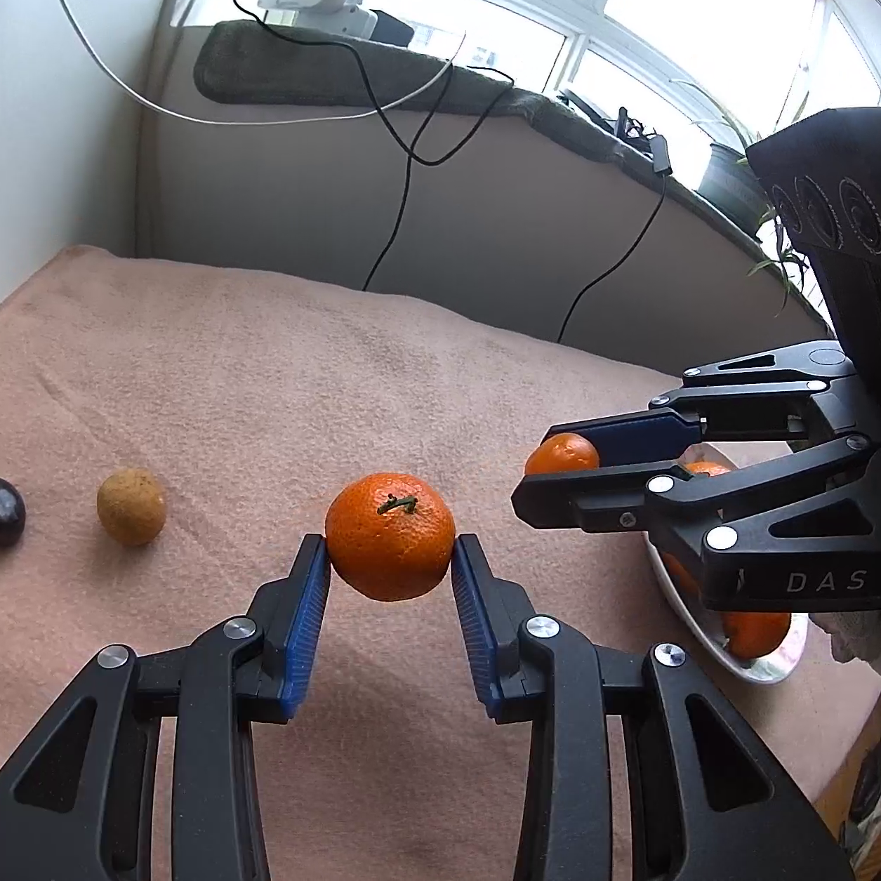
Measure the width of the mandarin from the image. [cm] Reply in plain English. Answer: I'd say 3.5 centimetres.
The round tan fruit and the mandarin: which one is nearer to the camera? Reply in plain English. Answer: The mandarin is the nearer one.
what depth is the pink fleece blanket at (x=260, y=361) at
[cm] Reply in plain English. Answer: The camera is 22.0 centimetres from the pink fleece blanket.
